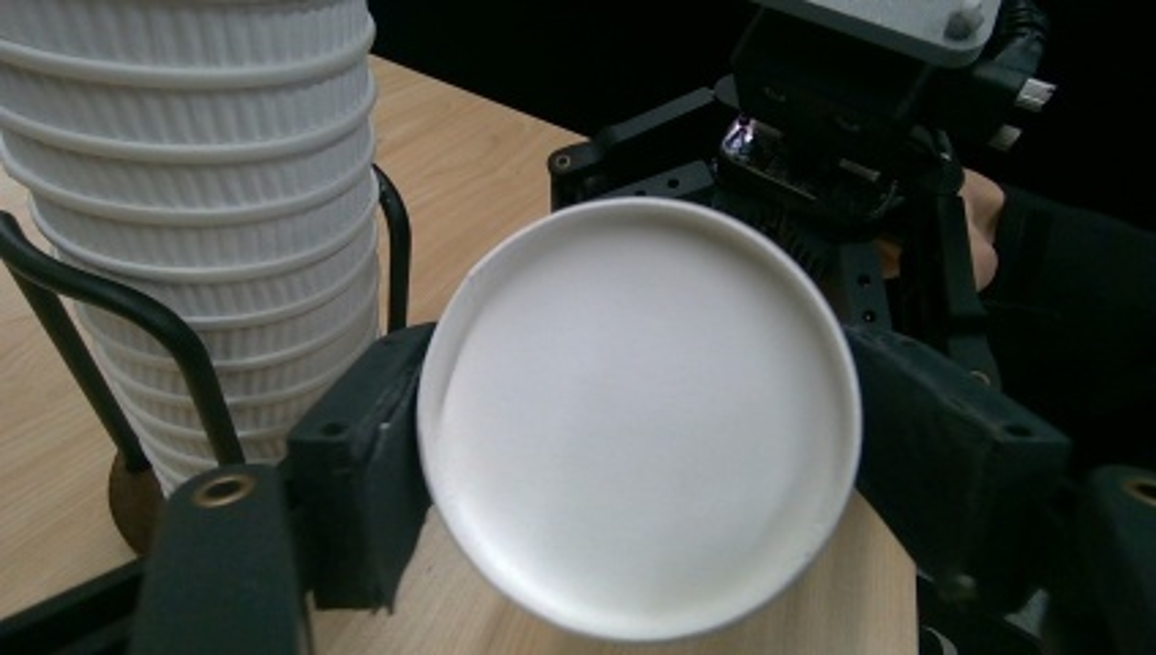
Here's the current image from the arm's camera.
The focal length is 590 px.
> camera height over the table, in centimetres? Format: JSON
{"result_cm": 22.7}
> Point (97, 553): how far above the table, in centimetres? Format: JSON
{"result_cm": 0.0}
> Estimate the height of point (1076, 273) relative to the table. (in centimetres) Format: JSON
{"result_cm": 13.1}
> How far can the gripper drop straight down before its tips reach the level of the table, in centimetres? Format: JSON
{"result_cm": 14.9}
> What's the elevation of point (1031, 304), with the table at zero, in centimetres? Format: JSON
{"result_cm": 11.6}
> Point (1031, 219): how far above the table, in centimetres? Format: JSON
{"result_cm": 14.5}
